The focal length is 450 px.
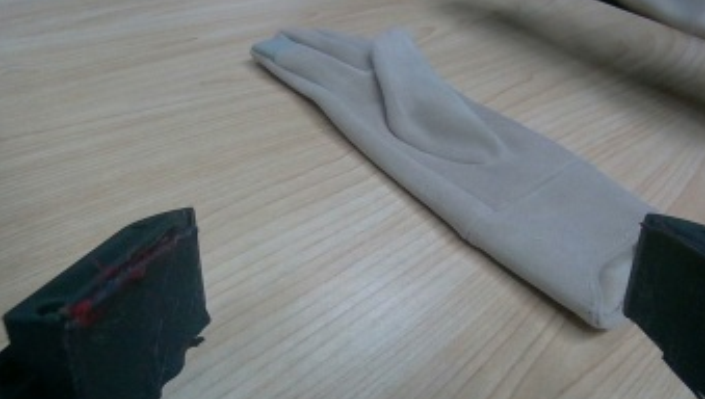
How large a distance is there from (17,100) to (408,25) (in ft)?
0.85

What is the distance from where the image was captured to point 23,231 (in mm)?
168

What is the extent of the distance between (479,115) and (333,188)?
104 mm

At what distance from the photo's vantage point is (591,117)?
10.66 inches

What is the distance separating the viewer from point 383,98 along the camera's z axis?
0.25 m

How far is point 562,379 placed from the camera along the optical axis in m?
0.14

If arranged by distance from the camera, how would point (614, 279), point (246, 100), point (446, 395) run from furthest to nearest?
point (246, 100) > point (614, 279) > point (446, 395)

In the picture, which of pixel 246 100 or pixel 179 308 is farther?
pixel 246 100

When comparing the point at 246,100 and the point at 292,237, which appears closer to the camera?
the point at 292,237

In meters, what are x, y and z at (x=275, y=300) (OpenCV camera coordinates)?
(-0.026, 0.034, 0.154)

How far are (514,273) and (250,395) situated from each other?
0.10m

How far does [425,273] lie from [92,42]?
0.841 ft

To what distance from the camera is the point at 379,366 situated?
0.14 meters

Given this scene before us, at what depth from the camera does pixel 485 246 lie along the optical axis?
179 millimetres

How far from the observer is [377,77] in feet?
0.82

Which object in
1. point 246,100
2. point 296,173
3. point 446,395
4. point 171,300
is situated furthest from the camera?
point 246,100

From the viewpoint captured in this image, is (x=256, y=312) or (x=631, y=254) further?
(x=631, y=254)

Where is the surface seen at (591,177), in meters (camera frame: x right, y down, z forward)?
(0.121, -0.011, 0.223)

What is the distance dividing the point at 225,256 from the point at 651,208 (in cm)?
19.3

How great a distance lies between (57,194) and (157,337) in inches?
5.66

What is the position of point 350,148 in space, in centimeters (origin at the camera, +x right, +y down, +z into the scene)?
(-0.1, -2.5, 22.6)

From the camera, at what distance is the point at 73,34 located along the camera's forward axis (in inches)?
11.67

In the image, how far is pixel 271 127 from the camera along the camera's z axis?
0.764 feet
